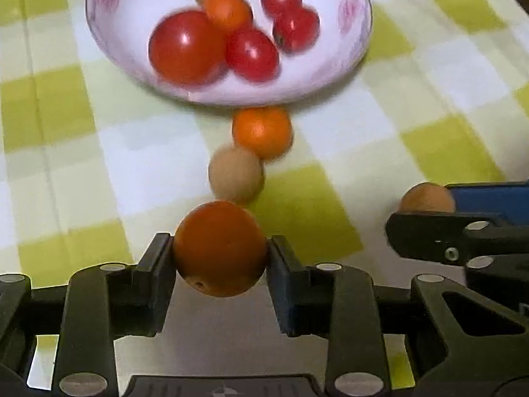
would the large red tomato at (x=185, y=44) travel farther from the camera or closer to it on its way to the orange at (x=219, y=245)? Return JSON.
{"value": "closer"}
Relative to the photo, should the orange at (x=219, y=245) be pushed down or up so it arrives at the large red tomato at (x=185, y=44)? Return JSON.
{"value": "up"}
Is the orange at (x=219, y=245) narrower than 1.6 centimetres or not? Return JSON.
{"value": false}
